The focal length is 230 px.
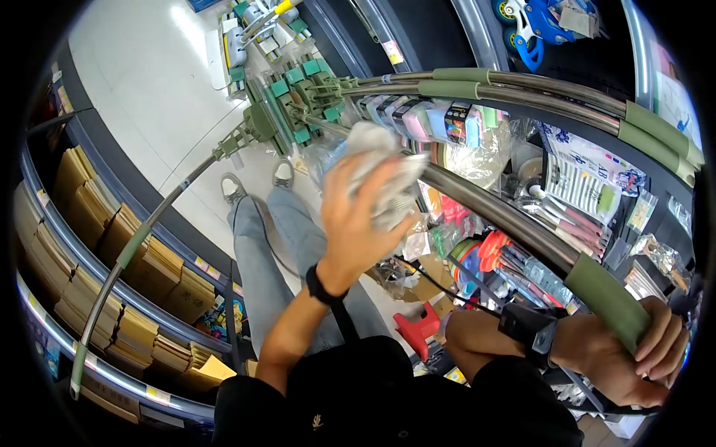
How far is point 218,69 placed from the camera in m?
0.631

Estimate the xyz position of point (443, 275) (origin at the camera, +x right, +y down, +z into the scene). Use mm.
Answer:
(641, 412, 1714)

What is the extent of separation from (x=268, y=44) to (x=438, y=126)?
29.18 inches

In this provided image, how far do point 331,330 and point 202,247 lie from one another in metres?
0.853

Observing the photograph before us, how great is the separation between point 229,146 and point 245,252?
0.357 metres

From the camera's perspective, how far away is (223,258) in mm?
983

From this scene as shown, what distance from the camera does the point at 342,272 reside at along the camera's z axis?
0.919ft

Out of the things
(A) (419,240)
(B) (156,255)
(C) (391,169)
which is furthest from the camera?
(A) (419,240)

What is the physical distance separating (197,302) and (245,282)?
0.575 metres

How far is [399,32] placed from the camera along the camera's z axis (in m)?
0.436

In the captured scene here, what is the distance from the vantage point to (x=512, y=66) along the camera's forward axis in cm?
29.2

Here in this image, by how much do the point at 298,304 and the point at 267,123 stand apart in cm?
80.4

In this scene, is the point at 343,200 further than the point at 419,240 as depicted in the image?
No

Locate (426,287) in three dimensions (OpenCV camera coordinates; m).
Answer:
(0.497, 0.498, 1.682)

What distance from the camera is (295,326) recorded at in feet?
0.977

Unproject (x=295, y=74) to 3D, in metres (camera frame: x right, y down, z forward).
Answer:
(-0.276, -0.612, 0.767)

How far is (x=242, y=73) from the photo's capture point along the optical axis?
2.185 feet

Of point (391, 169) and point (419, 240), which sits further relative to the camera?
point (419, 240)

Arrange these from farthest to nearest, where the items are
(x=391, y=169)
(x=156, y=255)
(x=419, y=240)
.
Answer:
(x=419, y=240) > (x=156, y=255) > (x=391, y=169)

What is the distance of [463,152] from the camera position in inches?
19.10

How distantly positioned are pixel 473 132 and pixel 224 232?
1.092 m

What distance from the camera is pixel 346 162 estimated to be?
0.232 meters
